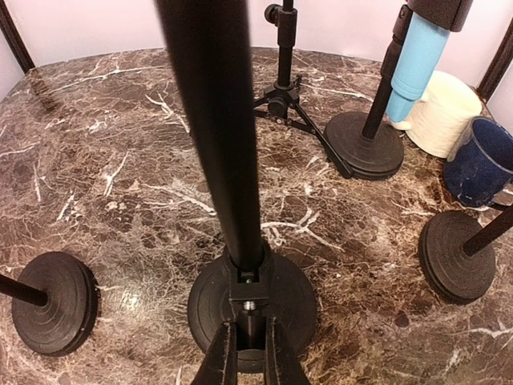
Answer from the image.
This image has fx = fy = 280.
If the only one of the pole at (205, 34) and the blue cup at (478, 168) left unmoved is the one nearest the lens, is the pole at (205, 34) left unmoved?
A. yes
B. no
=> A. yes
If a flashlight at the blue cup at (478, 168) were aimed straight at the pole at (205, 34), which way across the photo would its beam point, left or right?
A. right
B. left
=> B. left
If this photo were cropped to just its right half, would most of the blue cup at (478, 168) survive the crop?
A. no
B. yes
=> B. yes
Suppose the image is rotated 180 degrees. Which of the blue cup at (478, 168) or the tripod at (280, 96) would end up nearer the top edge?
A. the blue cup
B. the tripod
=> A. the blue cup
